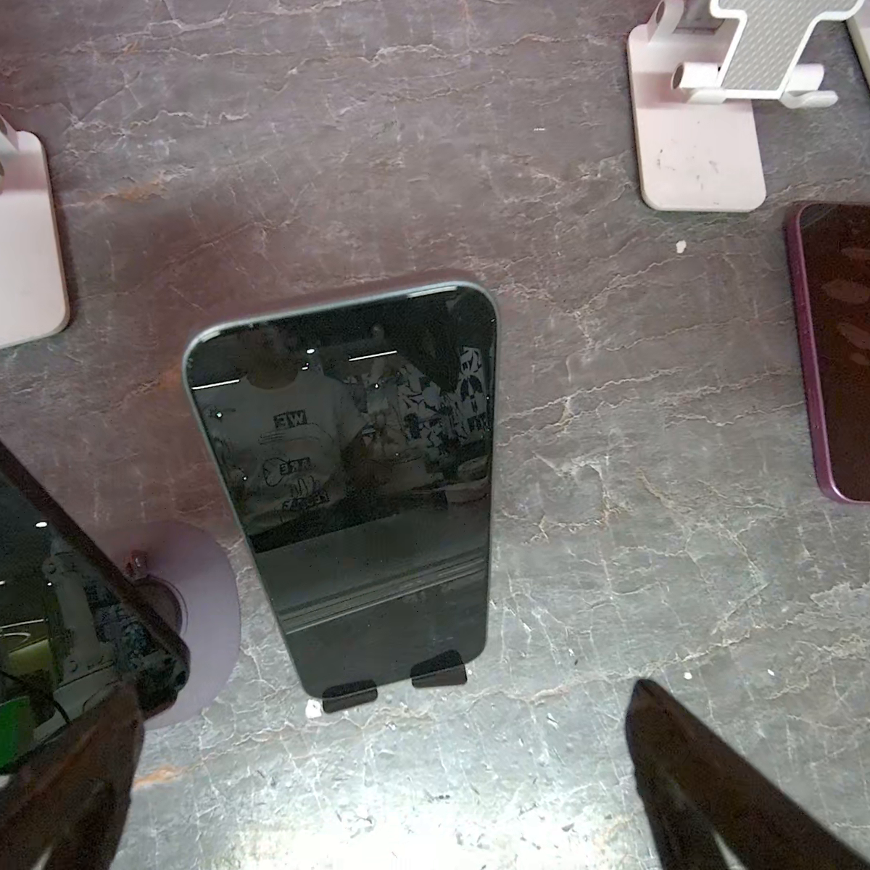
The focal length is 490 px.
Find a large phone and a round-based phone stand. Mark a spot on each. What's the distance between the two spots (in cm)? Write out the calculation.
Large phone: pixel (343, 396), depth ≈ 11.2 cm
Round-based phone stand: pixel (183, 578), depth ≈ 22.6 cm
Difference across the image ≈ 10.9 cm
Depth difference = 22.6 - 11.2 = 11.4 cm
Total distance = √(difference across the image² + depth difference²) = √(10.9² + 11.4²) = 15.8 cm
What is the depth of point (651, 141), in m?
0.267
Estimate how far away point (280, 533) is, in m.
0.132
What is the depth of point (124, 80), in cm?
27.7
